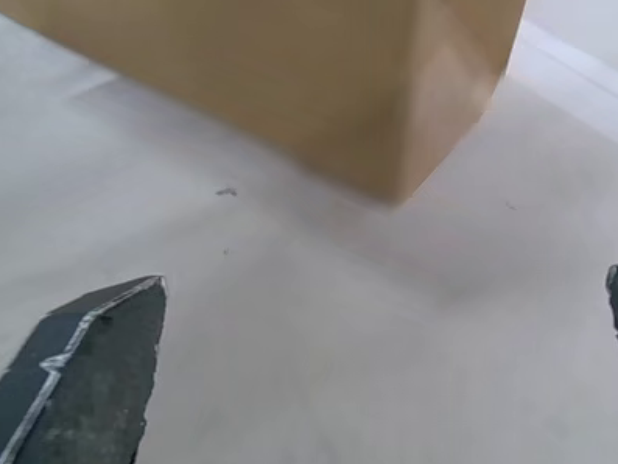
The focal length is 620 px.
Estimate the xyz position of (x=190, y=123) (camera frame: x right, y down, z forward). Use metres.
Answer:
(-0.047, -0.043, 0.245)

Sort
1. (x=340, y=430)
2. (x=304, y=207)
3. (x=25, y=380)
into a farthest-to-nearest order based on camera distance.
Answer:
(x=304, y=207)
(x=340, y=430)
(x=25, y=380)

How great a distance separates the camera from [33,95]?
0.25 metres

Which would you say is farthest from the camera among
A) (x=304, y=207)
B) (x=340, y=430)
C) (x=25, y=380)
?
(x=304, y=207)

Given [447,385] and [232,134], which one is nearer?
[447,385]

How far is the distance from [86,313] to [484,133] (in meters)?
0.22

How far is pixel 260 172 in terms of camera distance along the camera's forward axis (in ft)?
0.76

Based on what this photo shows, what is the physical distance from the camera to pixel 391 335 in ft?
0.60

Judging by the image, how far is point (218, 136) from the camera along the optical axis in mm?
241

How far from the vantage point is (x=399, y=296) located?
0.20 meters

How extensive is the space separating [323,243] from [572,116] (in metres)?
0.14

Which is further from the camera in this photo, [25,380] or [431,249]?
[431,249]

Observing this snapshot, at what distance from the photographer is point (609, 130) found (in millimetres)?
270

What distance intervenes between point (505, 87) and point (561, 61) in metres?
0.04

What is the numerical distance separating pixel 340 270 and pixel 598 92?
175mm

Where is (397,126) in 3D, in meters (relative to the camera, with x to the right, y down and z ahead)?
(0.031, -0.037, 0.215)

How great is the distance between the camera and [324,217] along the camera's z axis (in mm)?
218

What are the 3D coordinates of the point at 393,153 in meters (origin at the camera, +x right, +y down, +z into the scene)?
(0.030, -0.028, 0.221)

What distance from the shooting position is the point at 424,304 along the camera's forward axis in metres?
0.19

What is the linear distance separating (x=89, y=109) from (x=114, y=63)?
2.9 centimetres

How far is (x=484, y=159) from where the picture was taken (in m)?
0.25

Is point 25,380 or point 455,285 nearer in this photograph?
point 25,380

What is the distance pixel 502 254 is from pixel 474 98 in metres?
0.08
